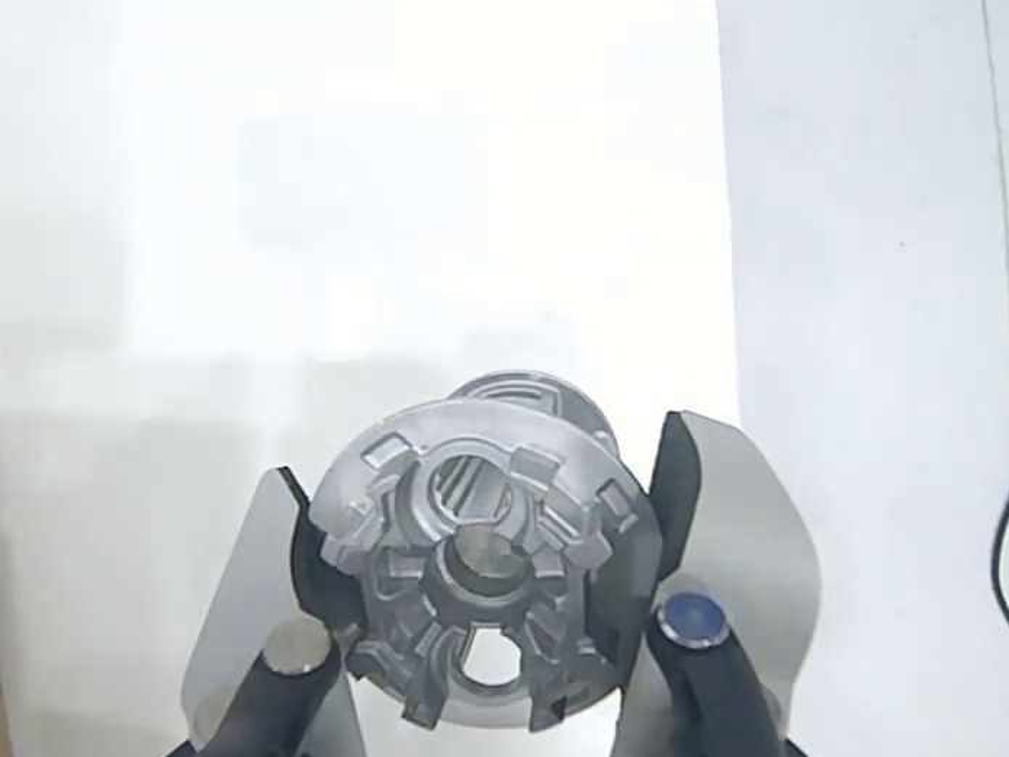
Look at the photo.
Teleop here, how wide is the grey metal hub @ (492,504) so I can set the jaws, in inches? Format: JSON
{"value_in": 1.8}

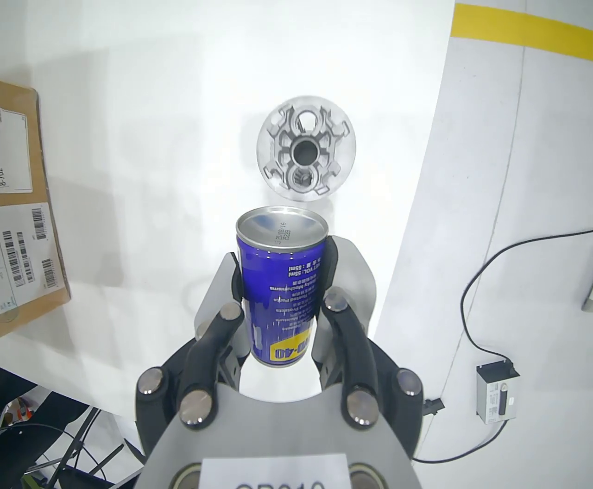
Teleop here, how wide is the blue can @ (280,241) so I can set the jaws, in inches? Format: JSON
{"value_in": 1.4}

